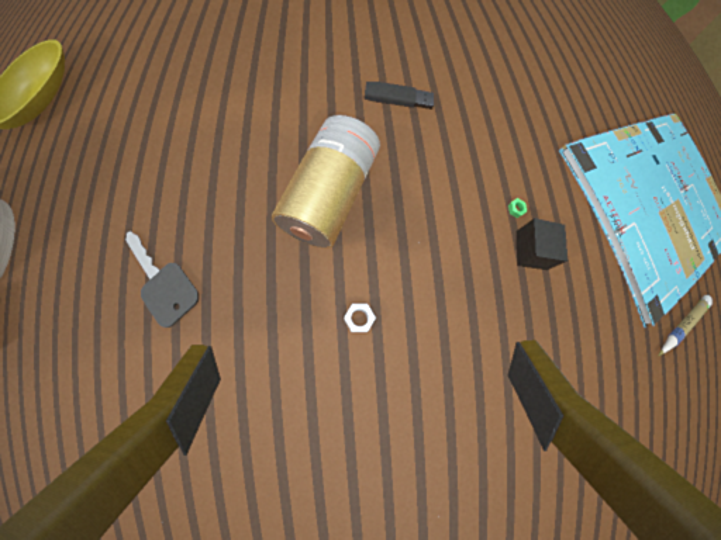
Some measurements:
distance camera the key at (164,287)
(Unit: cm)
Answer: 16.9 centimeters.
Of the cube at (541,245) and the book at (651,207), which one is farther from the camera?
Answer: The book.
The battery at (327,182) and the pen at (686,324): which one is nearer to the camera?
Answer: The battery.
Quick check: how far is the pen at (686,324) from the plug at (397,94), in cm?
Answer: 26.6 centimeters.
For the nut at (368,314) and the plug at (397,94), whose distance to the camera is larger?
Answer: The plug.
